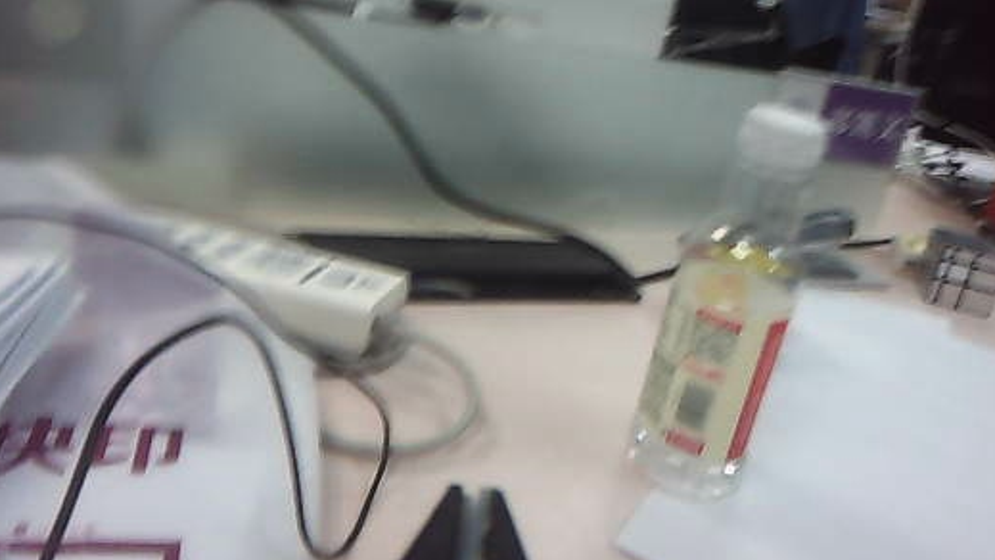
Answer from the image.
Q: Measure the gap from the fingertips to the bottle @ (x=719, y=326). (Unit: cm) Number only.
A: 34.3
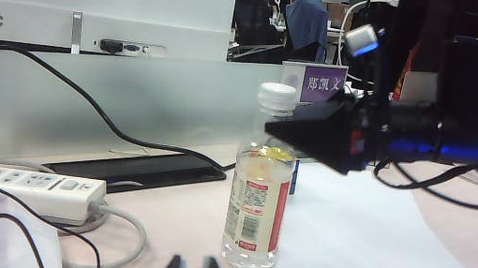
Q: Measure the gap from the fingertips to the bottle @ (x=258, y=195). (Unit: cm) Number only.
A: 34.6
